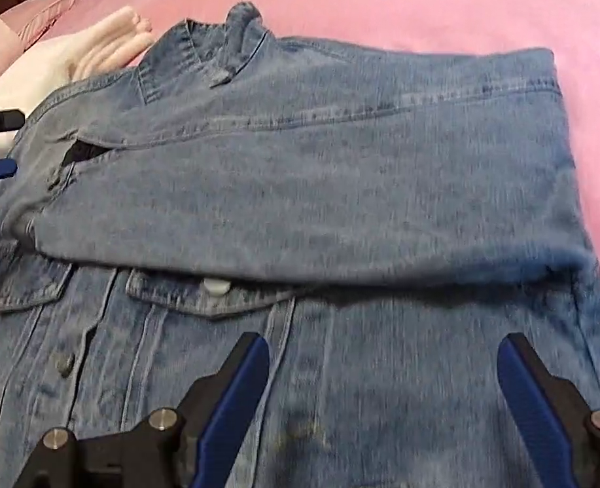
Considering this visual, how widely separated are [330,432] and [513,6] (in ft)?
1.384

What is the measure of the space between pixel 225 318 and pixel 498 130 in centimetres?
18.5

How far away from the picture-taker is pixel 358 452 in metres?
0.134

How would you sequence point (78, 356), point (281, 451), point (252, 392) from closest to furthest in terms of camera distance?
point (252, 392)
point (281, 451)
point (78, 356)

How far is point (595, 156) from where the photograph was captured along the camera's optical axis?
0.613 feet

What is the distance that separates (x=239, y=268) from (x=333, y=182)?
72 millimetres

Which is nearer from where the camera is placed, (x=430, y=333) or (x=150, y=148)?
(x=430, y=333)

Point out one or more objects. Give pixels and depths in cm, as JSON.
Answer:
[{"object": "denim jacket", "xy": [315, 173], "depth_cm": 23.4}]

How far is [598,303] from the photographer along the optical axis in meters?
0.140

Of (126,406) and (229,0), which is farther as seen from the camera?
(229,0)

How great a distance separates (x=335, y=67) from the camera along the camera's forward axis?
1.001 feet

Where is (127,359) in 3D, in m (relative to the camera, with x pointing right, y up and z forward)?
(-0.092, -0.059, 0.191)

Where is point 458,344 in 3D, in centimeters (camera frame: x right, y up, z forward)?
(6.3, -4.1, 15.0)

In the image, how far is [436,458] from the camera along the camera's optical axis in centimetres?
12.5

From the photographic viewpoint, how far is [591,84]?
22.3 centimetres

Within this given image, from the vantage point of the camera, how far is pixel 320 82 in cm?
29.5

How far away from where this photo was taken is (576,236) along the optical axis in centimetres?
14.9

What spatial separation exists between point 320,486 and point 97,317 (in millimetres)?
158
